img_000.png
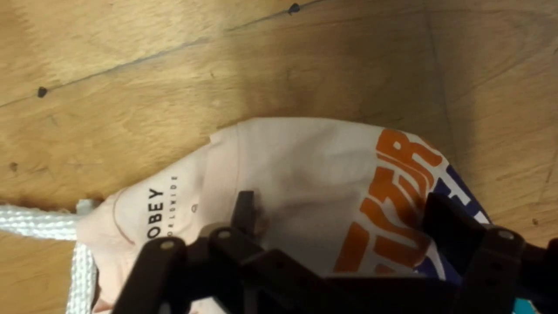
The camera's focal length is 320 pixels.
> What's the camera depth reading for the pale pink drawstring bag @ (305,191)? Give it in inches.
Roughly 6.1 inches.
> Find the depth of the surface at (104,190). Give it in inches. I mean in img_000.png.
Roughly 7.4 inches.
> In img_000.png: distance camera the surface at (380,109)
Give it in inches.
Roughly 7.3 inches.
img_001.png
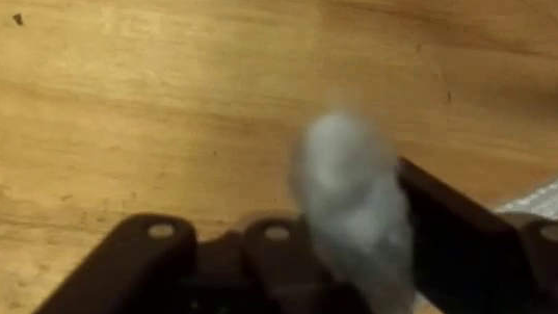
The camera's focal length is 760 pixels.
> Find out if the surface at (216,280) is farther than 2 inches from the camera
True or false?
True.
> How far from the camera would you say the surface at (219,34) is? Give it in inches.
Roughly 10.7 inches.
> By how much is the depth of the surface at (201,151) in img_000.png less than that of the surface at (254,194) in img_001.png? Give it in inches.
4.8 inches.
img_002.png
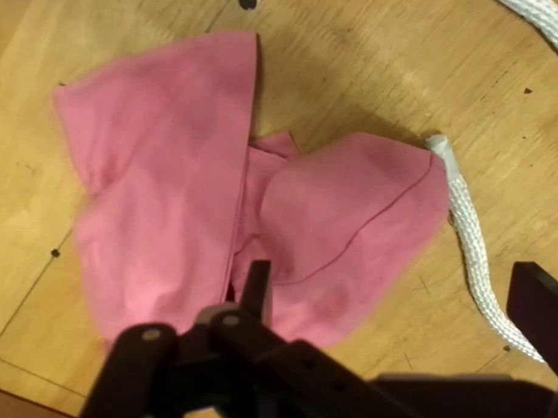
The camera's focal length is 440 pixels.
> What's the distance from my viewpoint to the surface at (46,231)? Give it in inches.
Roughly 11.7 inches.
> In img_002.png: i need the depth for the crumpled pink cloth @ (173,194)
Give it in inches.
Roughly 10.0 inches.
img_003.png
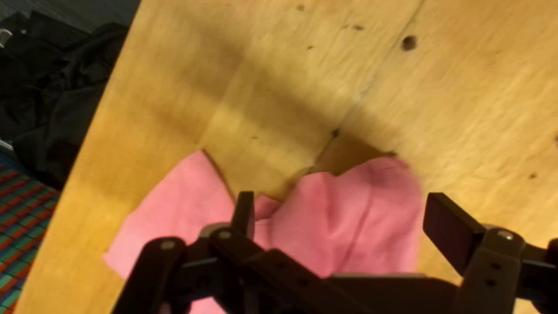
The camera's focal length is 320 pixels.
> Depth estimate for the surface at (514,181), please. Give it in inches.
Roughly 9.2 inches.
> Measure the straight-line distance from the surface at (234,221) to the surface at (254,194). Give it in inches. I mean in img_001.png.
Roughly 0.6 inches.
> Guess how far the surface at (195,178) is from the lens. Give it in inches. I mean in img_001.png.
Roughly 11.8 inches.
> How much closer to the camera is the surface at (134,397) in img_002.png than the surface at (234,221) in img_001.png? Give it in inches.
8.6 inches.
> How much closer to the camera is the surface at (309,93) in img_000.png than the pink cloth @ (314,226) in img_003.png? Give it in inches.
1.3 inches.
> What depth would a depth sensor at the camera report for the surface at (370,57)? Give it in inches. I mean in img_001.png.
Roughly 10.8 inches.
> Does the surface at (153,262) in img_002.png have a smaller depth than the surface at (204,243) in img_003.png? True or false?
False.
